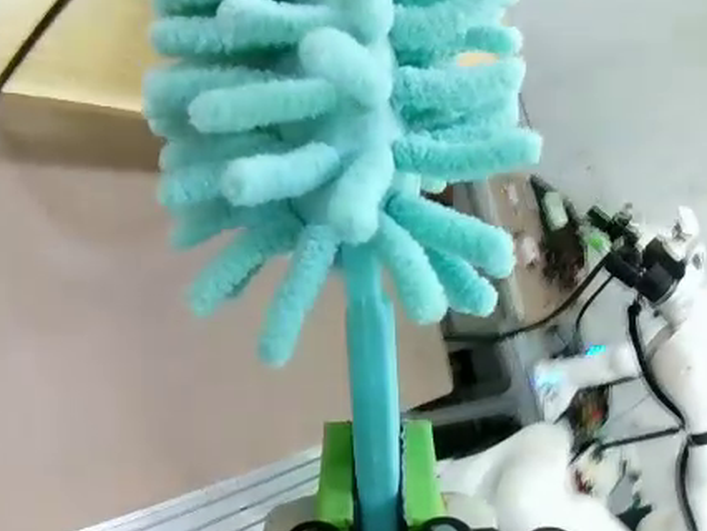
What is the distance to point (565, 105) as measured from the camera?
354.2 centimetres

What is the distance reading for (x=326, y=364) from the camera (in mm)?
956

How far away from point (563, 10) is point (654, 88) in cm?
72.6

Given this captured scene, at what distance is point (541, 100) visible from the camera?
142.39 inches

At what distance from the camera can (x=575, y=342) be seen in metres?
2.52

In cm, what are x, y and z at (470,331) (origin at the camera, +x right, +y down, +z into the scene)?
(44.2, 24.6, 224.1)

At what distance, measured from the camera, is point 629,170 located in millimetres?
3349

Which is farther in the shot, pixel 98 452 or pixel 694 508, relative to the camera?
pixel 694 508

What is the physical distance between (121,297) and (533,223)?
1928 mm

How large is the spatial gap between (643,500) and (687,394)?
2.52 m

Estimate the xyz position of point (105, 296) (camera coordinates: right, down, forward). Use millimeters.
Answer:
(-291, 32, 667)

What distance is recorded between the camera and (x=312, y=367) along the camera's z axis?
0.93m

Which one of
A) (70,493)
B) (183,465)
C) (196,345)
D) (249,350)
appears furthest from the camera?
(249,350)

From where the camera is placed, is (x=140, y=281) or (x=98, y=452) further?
(x=140, y=281)

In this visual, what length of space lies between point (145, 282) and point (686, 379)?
779mm

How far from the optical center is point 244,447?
0.77 meters

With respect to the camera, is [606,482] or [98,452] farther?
[606,482]

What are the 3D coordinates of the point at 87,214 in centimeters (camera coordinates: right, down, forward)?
(-31.8, -6.4, 67.4)

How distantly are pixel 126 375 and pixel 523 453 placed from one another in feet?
2.23

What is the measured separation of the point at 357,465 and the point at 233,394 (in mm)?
692

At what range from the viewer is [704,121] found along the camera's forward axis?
3.06 metres

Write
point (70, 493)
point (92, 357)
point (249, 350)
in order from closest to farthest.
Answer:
point (70, 493) → point (92, 357) → point (249, 350)

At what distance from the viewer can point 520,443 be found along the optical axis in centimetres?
102.9
